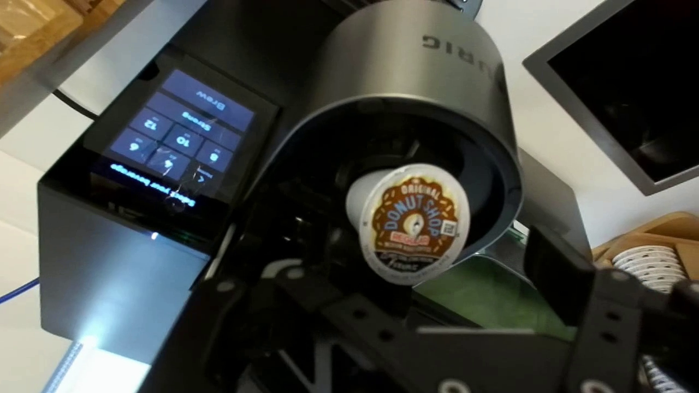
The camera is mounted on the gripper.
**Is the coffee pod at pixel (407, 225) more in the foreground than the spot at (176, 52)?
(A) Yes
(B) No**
A

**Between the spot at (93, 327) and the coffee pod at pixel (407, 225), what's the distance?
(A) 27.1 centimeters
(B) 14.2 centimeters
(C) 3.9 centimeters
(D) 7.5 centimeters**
A

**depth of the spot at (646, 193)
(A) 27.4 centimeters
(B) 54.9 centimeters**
B

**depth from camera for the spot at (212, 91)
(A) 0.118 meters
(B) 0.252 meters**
B

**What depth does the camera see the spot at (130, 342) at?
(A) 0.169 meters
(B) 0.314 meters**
B

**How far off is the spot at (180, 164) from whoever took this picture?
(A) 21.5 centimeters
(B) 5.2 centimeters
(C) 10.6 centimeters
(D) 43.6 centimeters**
A

